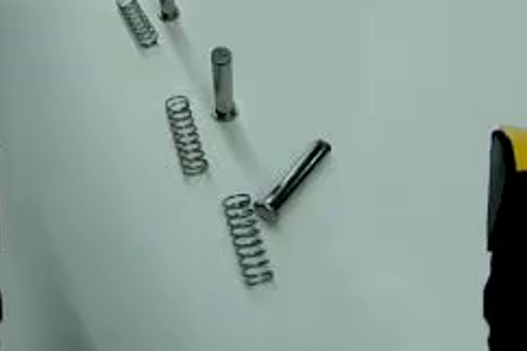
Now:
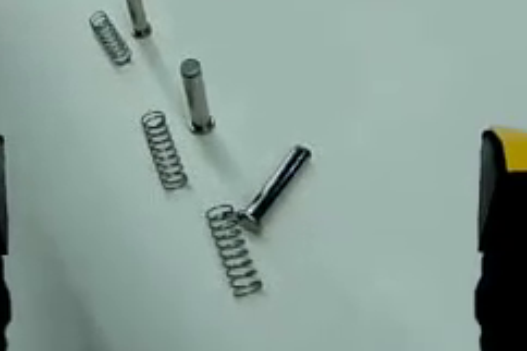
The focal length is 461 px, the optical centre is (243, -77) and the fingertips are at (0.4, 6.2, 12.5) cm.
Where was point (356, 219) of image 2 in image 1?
[369, 214]
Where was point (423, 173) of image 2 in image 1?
[435, 172]
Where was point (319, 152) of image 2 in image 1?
[337, 146]
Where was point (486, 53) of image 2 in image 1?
[502, 58]
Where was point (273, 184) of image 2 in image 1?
[292, 176]
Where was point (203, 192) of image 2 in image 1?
[222, 180]
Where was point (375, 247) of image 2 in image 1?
[385, 243]
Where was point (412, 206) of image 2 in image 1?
[423, 204]
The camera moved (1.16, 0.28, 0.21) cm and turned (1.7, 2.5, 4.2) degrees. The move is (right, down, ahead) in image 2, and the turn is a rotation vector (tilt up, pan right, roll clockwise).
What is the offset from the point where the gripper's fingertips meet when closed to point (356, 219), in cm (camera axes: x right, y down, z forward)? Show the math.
Match in image 1: (369, 214)
Lens distortion: too large to triangulate
Depth ≈ 20.8 cm
Right of the camera ≈ 6.2 cm
Down from the camera ≈ 16.1 cm
From the fingertips = (right, down, depth) − fingertips = (6.2, 16.1, 20.8) − (0.4, 6.2, 12.5) = (5.8, 9.9, 8.3) cm
Between the fingers? no
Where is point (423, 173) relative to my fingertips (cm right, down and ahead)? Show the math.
Match in image 1: (435, 172)
Lens distortion: too large to triangulate
Depth ≈ 22.8 cm
Right of the camera ≈ 10.7 cm
Down from the camera ≈ 14.8 cm
From the fingertips = (right, down, depth) − fingertips = (10.7, 14.8, 22.8) − (0.4, 6.2, 12.5) = (10.3, 8.6, 10.3) cm
Between the fingers? no
